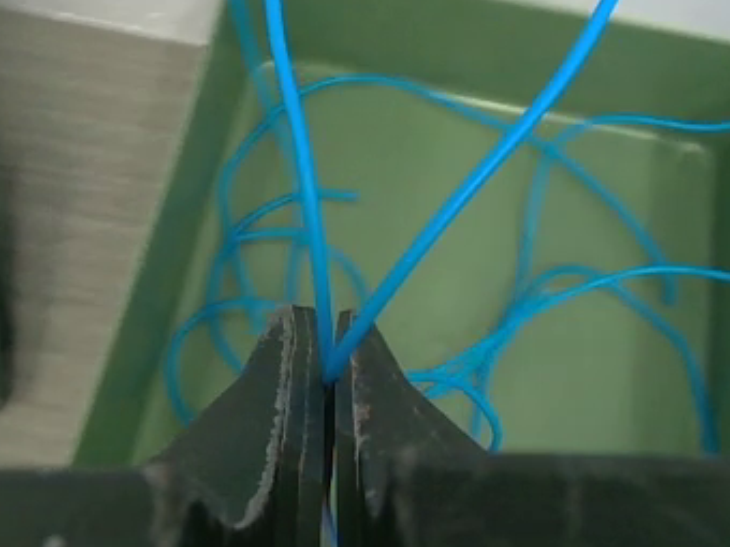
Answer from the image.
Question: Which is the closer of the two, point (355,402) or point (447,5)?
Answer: point (355,402)

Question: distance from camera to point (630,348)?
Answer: 28.3 cm

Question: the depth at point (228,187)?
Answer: 29.5 cm

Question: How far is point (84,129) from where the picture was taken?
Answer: 30.3 cm

